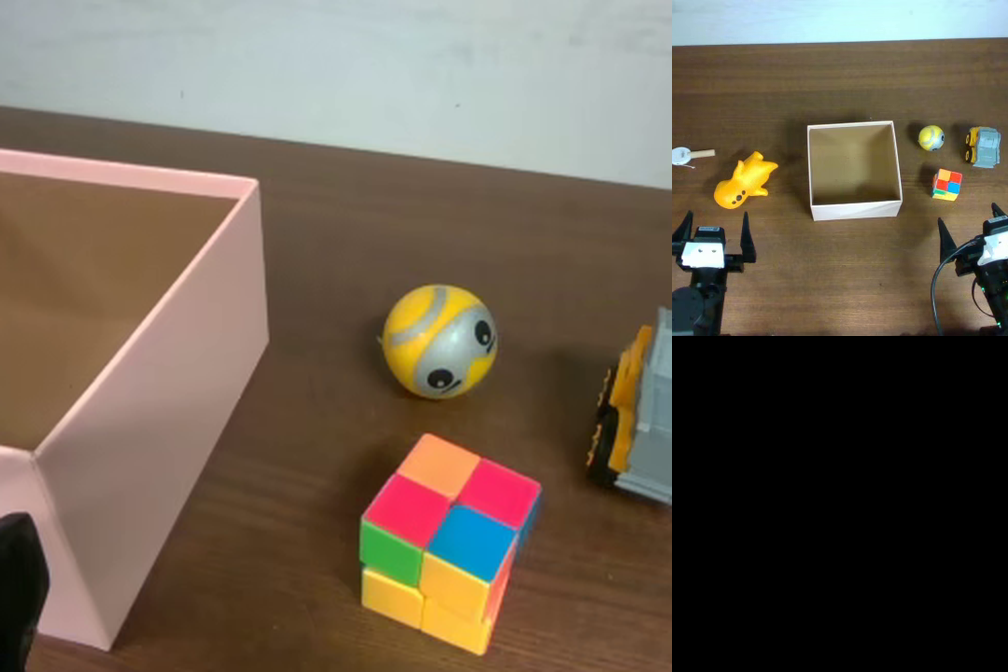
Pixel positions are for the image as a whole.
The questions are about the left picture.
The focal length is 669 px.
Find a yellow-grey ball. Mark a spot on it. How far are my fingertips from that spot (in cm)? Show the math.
Where the fingertips would meet: at (364, 550), depth: about 9.5 cm
Yellow-grey ball: at (438, 339), depth: about 32.1 cm
Forward = object depth - fingertip depth = 32.1 - 9.5 = 22.6 cm
Right of the fingertips: about 3.5 cm
Down from the fingertips: about -1.8 cm
Total distance = sqrt(forward^2 + right^2 + down^2) = sqrt(22.6^2 + 3.5^2 + (-1.8)^2) = 22.9 cm
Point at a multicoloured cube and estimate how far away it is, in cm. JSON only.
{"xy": [453, 541], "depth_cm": 22.7}
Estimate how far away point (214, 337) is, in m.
0.297
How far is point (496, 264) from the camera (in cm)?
47.0
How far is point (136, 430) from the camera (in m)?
0.234
